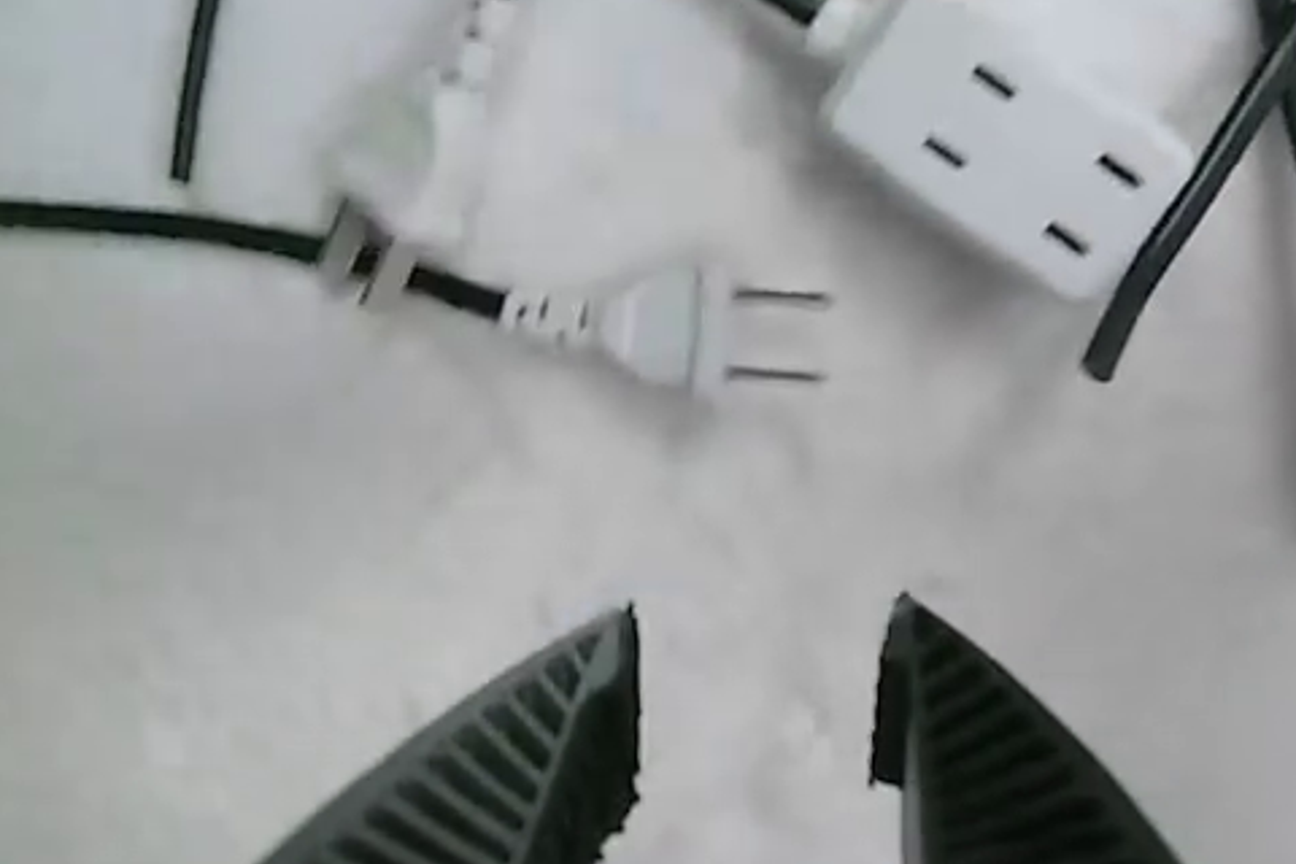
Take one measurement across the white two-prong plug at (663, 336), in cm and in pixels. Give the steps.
Real size ≈ 1.8 cm
Edge pixels: (653, 385), (679, 266)
Size in the image = √((679 − 653)² + (385 − 266)²) = 122 px
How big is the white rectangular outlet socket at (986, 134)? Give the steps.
Real size ≈ 4.7 cm
Edge pixels: (857, 54), (1146, 234)
Size in the image = √((1146 − 857)² + (234 − 54)²) = 340 px
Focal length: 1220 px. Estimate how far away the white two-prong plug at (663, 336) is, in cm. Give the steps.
Depth = focal length × real size / size in the image = 1220 × 1.8 / 122 = 18.0 cm
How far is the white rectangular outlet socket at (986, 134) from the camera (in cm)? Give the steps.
Depth = focal length × real size / size in the image = 1220 × 4.7 / 340 = 16.9 cm
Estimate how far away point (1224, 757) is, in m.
0.203
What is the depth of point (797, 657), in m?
0.202
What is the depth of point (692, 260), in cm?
18.2
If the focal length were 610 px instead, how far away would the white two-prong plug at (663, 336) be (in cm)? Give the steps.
Depth = focal length × real size / size in the image = 610 × 1.8 / 122 = 9.0 cm
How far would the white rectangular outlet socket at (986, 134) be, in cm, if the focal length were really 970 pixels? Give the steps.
Depth = focal length × real size / size in the image = 970 × 4.7 / 340 = 13.4 cm
